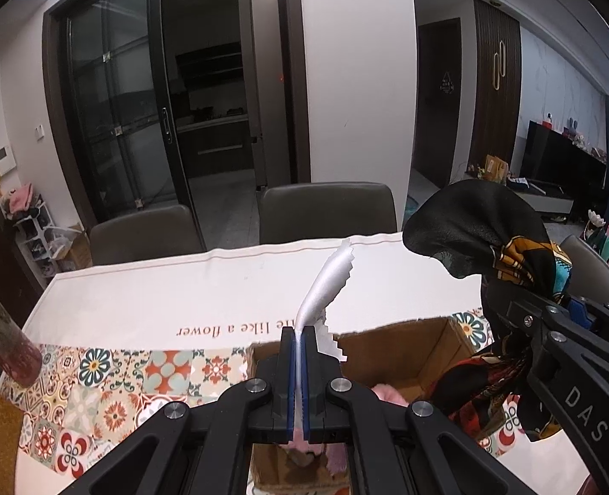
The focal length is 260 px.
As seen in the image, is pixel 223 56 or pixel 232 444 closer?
pixel 232 444

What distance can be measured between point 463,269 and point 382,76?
1385 mm

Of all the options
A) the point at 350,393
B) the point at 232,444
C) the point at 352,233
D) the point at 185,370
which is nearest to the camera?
the point at 232,444

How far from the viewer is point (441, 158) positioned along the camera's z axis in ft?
8.987

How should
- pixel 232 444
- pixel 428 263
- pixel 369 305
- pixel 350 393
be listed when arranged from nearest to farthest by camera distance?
1. pixel 232 444
2. pixel 350 393
3. pixel 369 305
4. pixel 428 263

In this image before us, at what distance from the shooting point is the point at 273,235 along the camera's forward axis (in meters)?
0.699

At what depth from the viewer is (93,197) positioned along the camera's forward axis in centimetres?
137.8

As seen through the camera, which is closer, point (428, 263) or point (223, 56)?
point (428, 263)

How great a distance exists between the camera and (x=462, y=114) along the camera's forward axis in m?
2.143

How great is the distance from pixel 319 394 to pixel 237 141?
3.423 metres

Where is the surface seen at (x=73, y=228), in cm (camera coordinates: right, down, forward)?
(-160.6, -17.5, 130.3)

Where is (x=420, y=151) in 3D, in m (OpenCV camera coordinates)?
(1.604, -1.347, 3.220)

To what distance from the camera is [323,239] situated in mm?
673

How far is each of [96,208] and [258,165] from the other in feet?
3.975

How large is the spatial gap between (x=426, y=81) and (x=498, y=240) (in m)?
3.716

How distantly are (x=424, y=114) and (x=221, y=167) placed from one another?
278.9cm

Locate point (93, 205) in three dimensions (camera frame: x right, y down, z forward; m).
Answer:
(-1.481, -0.330, 1.400)

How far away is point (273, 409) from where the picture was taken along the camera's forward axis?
6.9cm

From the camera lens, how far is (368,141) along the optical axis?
52.57 inches

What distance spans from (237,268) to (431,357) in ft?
1.488

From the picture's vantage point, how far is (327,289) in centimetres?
14.0

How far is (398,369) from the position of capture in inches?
12.55

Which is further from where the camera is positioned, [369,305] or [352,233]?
[352,233]
